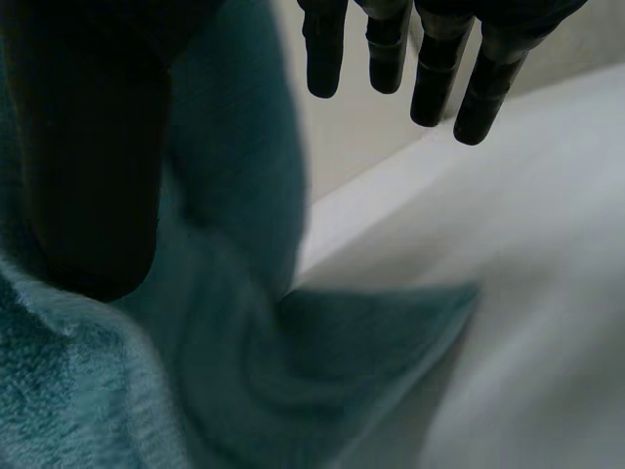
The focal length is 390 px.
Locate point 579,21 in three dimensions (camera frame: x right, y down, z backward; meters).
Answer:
(0.395, -0.305, -0.556)

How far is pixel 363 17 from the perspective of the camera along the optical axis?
0.74 metres

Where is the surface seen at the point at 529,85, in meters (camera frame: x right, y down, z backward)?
(0.382, -0.252, -0.659)

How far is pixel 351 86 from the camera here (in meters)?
0.73

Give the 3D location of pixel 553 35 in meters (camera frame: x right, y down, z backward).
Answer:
(0.380, -0.304, -0.592)

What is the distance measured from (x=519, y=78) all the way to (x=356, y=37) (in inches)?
11.92

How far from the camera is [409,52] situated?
2.573ft

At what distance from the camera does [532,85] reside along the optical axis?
654mm

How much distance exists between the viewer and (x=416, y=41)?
788mm

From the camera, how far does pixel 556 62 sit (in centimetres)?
60.8

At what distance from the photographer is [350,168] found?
0.73 m

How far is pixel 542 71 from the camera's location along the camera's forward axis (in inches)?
24.88

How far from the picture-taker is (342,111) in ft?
2.39
